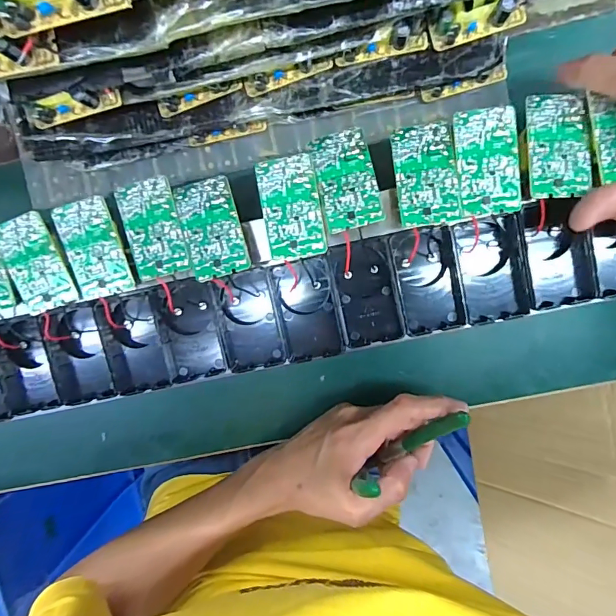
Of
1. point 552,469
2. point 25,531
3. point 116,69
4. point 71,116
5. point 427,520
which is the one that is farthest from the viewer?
point 427,520

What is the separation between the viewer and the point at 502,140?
264mm

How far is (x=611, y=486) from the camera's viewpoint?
42.9cm

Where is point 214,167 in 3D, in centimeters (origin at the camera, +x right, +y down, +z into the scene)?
(-7.8, -11.6, 35.7)

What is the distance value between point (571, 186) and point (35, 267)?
1.146 feet

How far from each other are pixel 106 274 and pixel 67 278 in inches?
1.13

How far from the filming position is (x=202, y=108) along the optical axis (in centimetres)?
31.6

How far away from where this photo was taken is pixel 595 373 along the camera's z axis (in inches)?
14.44

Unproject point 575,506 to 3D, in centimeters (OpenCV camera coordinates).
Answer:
(28.8, 21.3, 46.3)

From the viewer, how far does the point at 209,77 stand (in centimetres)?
28.8

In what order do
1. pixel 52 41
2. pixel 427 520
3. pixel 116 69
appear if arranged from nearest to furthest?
pixel 52 41 → pixel 116 69 → pixel 427 520

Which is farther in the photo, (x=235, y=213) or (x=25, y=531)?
(x=25, y=531)

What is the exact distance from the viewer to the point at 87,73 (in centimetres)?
26.3

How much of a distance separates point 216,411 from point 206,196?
203 mm

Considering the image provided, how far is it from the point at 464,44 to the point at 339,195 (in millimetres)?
142

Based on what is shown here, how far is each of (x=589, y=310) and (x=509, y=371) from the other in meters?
0.084

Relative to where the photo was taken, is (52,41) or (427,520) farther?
(427,520)

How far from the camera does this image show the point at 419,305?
12.16 inches

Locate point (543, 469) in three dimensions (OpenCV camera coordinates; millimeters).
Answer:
(268, 184, 491)

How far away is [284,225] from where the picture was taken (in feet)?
0.917

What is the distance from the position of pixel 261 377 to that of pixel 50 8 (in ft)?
0.949

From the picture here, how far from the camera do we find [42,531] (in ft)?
1.861

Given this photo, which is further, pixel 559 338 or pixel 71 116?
pixel 559 338
